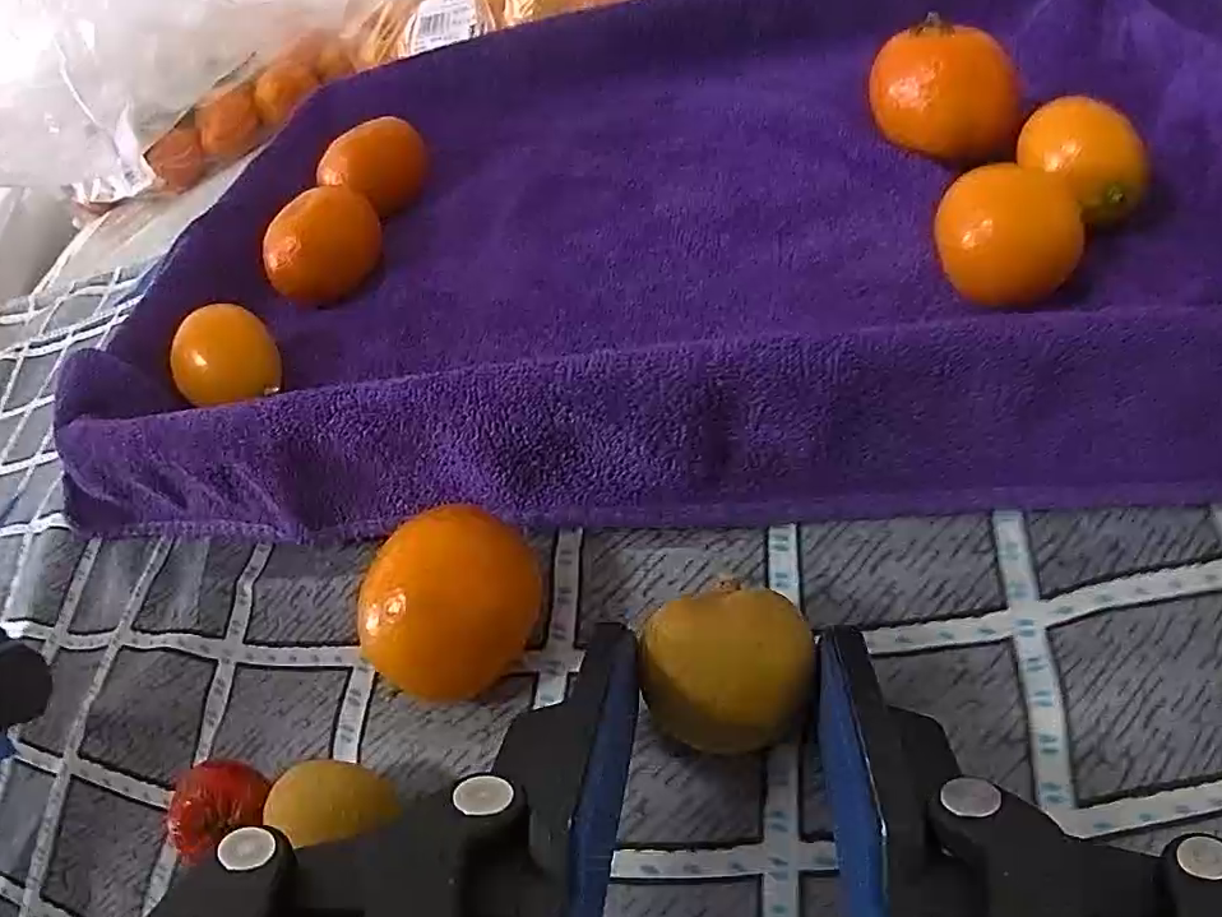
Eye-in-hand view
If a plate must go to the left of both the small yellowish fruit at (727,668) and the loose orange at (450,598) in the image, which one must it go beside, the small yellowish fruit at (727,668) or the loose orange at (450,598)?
the loose orange
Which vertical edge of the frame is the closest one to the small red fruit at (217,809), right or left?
left
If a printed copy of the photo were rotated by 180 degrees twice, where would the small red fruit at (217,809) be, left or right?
left
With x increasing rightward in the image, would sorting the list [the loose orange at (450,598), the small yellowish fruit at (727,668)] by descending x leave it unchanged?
no
